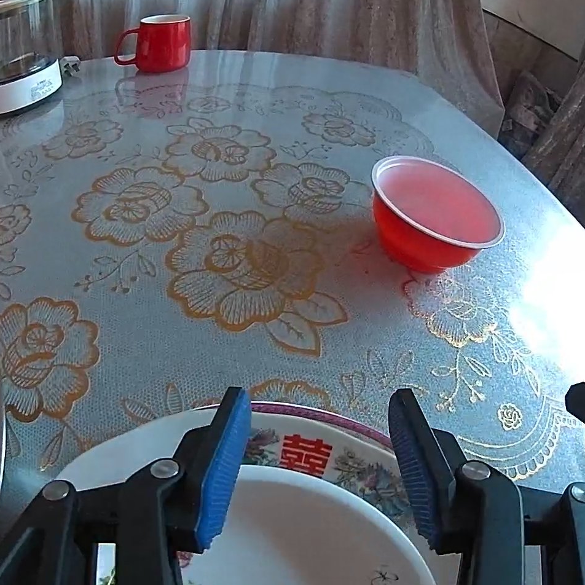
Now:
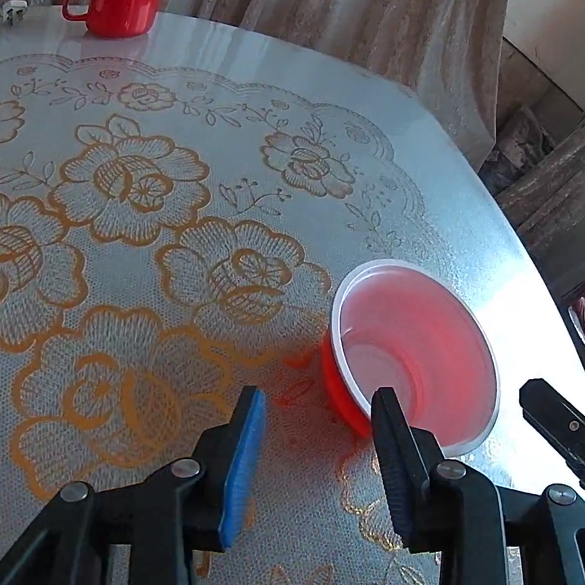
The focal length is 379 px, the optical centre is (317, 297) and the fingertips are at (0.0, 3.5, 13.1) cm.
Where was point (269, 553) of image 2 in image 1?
[363, 340]
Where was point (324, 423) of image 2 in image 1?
[385, 262]
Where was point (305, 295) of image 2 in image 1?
[356, 197]
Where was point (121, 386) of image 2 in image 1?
[244, 249]
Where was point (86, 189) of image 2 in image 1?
[189, 158]
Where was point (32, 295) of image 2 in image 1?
[169, 213]
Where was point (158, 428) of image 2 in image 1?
[272, 269]
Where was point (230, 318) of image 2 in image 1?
[309, 211]
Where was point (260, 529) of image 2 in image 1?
[353, 325]
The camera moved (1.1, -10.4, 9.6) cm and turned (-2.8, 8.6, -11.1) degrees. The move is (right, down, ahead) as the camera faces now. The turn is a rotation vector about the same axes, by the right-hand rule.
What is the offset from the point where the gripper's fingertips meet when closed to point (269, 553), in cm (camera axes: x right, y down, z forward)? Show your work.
Match in image 1: (363, 340)
Lens distortion: too large to triangulate
Depth: about 14.8 cm
Right of the camera: about -2.3 cm
Down from the camera: about 12.1 cm
From the fingertips = (right, down, depth) - fingertips = (-2.3, 12.1, 14.8) - (0.0, 3.5, 13.1) = (-2.3, 8.6, 1.7) cm
Would the fingertips close on that exact spot? no
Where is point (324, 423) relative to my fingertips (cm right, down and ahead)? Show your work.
Match in image 1: (385, 262)
Lens distortion: small
Corrected for the turn = (385, 262) rotated by (2.8, -8.6, 11.1) degrees = (335, 252)
Parallax in y = 252 - 423 = -171 px
Pixels from centre = 252 - 297 = -45 px
Depth = (focal length * move down - pixels from centre * move ahead) / parallax = (379 * (-10.4) - (-45) * 9.6) / (-171) = (-3941.6 - (-432)) / (-171) = -3509.6 / (-171) = 20.5 cm
Right of the camera: about 0.3 cm
Down from the camera: about 7.1 cm
From the fingertips = (right, down, depth) - fingertips = (0.3, 7.1, 20.5) - (0.0, 3.5, 13.1) = (0.3, 3.6, 7.4) cm
Would the fingertips close on that exact spot? no
